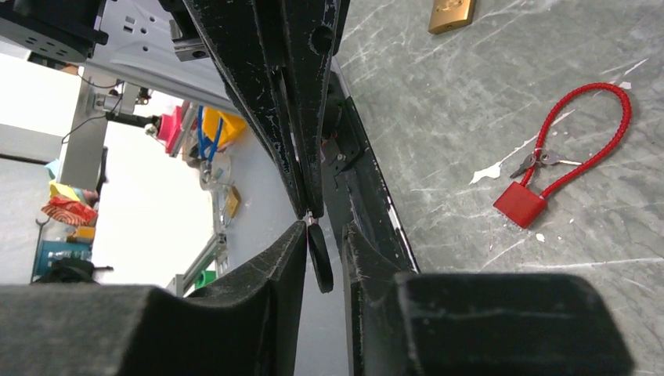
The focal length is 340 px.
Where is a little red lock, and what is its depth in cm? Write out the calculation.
Location: (519, 204)
Opposite edges: (505, 192), (536, 216)
Span in the image = sqrt((536 - 505)**2 + (216 - 192)**2) = 39 px
True span ~ 3.3 cm
Distance from the camera = focal length * true span / span in the image = 340 * 3.3 / 39 = 28.8 cm
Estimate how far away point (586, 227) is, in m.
0.278
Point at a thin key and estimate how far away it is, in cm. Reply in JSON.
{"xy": [550, 158], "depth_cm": 30.7}
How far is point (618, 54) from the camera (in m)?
0.284
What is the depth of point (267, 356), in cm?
8.1
